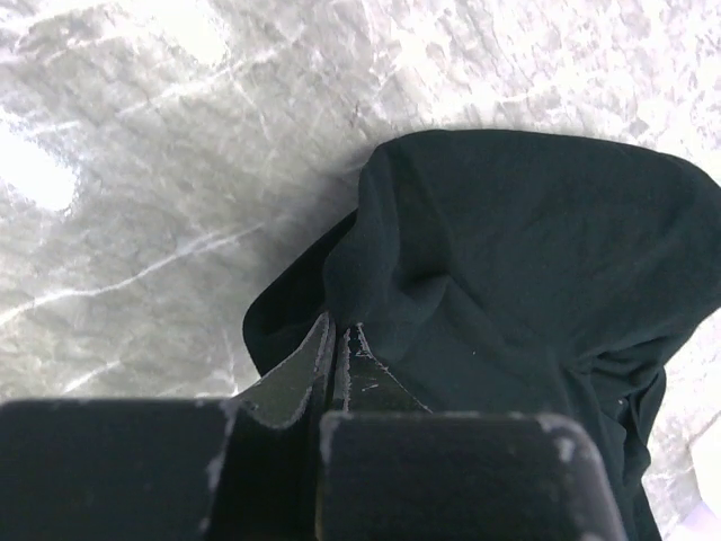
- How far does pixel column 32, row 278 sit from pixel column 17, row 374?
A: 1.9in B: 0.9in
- A
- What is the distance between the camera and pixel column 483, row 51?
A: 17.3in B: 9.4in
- B
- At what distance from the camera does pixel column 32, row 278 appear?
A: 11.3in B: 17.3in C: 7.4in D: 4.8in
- C
